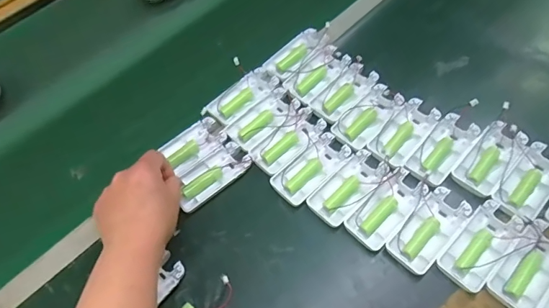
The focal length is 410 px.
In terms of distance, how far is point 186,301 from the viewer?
1.363ft

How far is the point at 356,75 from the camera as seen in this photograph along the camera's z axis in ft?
1.768

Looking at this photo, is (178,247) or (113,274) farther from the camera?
(178,247)

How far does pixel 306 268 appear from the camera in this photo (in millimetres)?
422

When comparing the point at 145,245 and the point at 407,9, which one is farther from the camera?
the point at 407,9

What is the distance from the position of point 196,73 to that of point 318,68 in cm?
17.6

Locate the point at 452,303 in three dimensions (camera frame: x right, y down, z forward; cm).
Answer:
(17.2, 14.4, 39.8)

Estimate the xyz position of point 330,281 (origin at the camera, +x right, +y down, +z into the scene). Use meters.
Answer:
(0.056, 0.127, 0.412)

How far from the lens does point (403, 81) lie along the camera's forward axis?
0.561 meters

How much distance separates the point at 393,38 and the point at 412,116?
143 millimetres

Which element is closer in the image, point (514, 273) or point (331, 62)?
point (514, 273)

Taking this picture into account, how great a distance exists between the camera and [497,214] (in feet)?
1.422

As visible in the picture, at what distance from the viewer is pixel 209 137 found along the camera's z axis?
50.4 centimetres

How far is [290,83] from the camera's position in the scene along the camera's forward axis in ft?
1.757

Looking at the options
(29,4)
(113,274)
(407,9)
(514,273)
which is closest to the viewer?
(113,274)

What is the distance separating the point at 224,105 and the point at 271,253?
0.203m

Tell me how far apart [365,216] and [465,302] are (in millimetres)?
123

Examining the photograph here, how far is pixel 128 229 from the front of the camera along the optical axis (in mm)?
353

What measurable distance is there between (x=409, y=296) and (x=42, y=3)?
716 millimetres

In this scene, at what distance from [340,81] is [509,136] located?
0.208 m

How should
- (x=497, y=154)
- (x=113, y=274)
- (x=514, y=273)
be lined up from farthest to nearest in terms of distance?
(x=497, y=154), (x=514, y=273), (x=113, y=274)

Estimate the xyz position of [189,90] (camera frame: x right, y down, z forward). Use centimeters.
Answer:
(-11.9, -9.0, 58.2)

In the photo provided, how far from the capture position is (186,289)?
0.422m
